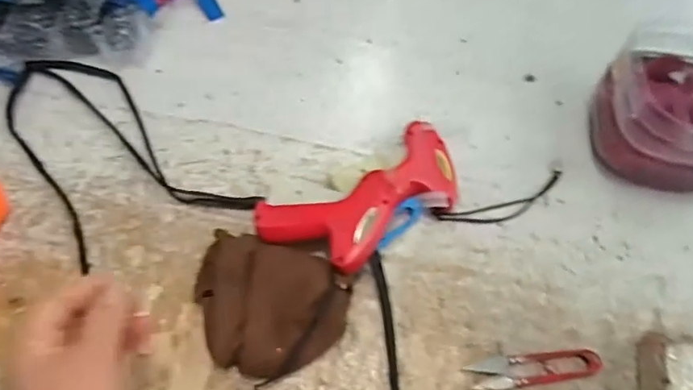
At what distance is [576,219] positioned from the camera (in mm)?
525

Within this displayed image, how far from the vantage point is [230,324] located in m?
0.438

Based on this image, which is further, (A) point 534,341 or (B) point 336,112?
(B) point 336,112

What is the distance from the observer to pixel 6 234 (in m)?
0.502

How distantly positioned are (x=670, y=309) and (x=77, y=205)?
1.869 ft

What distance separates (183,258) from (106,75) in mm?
243

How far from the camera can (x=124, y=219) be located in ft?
1.685

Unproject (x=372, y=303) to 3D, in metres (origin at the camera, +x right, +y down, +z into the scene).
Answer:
(0.023, 0.097, 0.471)

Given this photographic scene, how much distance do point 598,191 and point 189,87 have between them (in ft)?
1.474

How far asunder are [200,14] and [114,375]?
46.5cm

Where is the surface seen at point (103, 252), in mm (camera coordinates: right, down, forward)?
(-222, 53, 493)

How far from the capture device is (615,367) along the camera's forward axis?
0.456 m

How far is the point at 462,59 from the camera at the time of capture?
24.85 inches

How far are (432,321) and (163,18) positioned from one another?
46.6 centimetres

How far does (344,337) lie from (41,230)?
0.302m

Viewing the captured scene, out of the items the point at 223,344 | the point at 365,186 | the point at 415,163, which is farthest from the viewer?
the point at 415,163

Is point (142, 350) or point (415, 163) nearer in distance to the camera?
point (142, 350)

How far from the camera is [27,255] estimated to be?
1.622 ft

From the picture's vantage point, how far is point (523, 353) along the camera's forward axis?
18.24 inches

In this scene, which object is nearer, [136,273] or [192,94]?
[136,273]

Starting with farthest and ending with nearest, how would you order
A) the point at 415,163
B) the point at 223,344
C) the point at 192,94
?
the point at 192,94 → the point at 415,163 → the point at 223,344

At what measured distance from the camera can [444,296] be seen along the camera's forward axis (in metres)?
0.483

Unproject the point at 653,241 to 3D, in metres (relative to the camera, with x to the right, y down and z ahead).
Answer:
(0.306, 0.046, 0.519)
